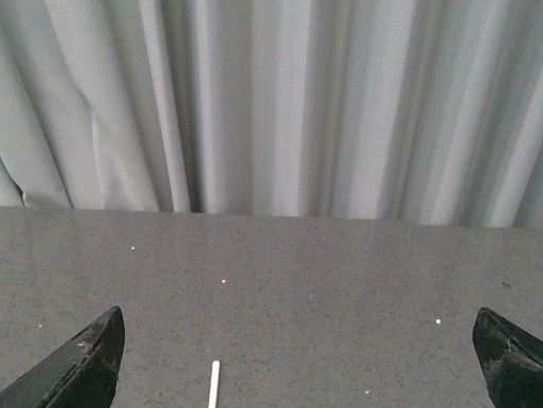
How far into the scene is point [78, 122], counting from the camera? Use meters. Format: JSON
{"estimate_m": 0.663}

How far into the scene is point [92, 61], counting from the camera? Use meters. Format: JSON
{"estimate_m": 0.582}

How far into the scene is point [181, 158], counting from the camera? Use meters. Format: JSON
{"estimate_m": 0.684}

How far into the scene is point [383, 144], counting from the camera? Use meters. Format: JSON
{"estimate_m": 0.658}

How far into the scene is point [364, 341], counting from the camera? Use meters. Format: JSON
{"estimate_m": 0.470}

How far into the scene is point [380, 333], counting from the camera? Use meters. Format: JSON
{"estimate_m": 0.480}

